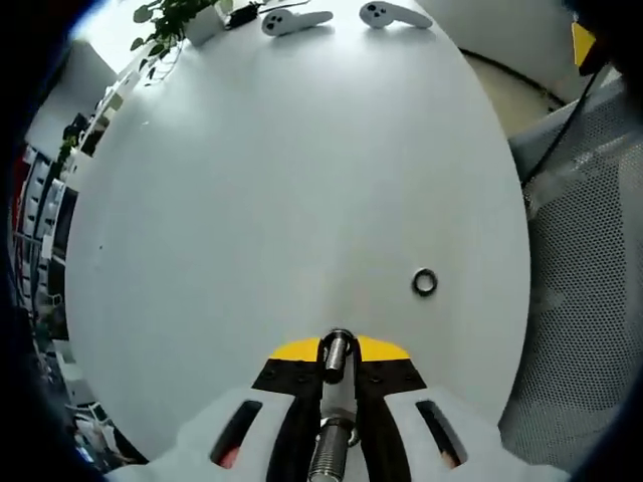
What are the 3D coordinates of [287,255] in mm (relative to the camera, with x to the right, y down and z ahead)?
(-34, 8, 152)

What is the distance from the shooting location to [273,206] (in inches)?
6.33

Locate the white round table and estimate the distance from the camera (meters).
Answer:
[281,181], 0.164 meters

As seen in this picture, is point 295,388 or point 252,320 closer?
point 295,388

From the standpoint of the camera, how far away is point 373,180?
0.154m

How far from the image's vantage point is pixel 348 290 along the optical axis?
0.141 meters

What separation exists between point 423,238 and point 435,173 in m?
0.056

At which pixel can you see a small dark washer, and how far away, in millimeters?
[424, 282], 136 millimeters

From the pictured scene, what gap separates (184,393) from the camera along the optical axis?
5.48 inches

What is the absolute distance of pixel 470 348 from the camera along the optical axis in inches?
4.75

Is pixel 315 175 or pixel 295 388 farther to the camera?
pixel 315 175

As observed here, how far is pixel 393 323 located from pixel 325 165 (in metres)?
0.130

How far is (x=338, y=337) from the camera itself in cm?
11.5

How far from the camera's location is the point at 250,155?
0.575ft

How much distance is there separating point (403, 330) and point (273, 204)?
134 mm

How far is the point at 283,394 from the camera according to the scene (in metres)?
0.062

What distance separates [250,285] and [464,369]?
177 mm

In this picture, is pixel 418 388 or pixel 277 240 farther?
pixel 277 240

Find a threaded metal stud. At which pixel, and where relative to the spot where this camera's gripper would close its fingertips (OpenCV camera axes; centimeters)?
[337, 353], offset (0.4, 0.6, -2.4)

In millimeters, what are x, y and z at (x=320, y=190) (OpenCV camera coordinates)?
(-10, -41, 158)
